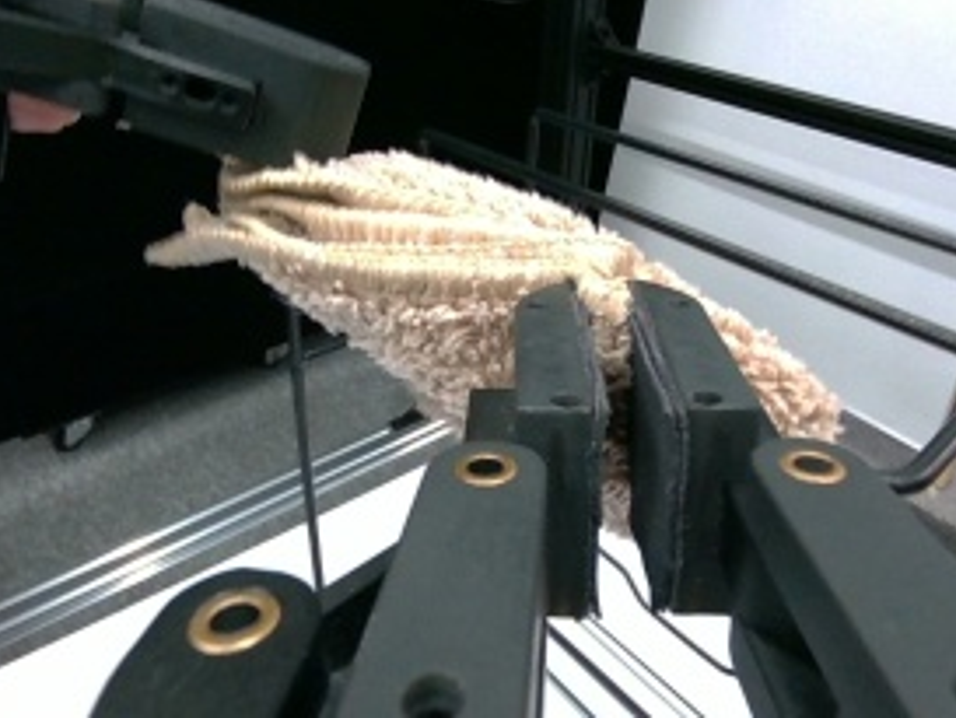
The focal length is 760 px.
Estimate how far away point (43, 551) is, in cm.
122.4
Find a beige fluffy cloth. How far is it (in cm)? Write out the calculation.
Location: (397, 243)
Opposite edges: (449, 421), (565, 208)
Span in pixels = √((565 − 449)² + (421 − 208)²) = 243 px
True span ≈ 4.6 cm
Distance from the camera = focal length × true span ÷ span in pixels = 760 × 4.6 ÷ 243 = 14.4 cm
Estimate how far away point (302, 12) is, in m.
1.186
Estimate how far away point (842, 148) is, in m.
1.339
